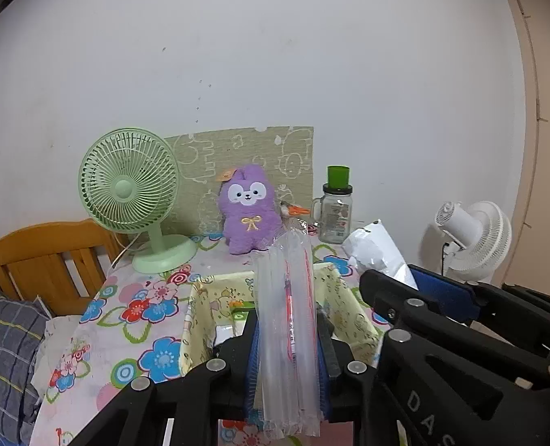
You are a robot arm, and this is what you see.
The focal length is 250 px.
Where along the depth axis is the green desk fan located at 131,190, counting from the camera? 39.6 cm.
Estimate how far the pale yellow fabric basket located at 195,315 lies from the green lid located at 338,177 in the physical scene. 42.3 cm.
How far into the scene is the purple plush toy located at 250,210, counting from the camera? 56.3 cm.
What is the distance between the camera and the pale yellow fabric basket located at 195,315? 26.5 cm.
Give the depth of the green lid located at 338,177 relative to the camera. 54.7 cm.
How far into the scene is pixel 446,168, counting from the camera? 72.1 cm.
